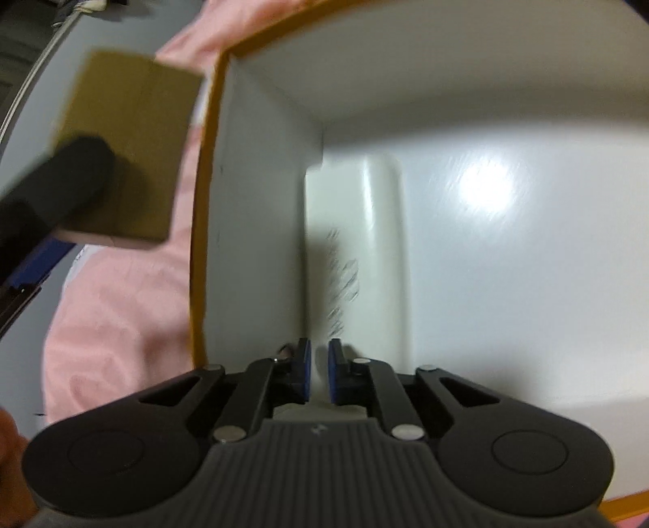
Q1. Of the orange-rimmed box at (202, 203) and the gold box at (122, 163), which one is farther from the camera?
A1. the orange-rimmed box

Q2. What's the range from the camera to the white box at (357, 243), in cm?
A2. 17.9 cm

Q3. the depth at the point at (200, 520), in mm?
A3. 33 mm

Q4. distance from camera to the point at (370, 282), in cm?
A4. 17.5 cm

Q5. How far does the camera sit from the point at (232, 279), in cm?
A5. 13.7 cm

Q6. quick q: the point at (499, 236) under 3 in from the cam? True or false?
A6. false

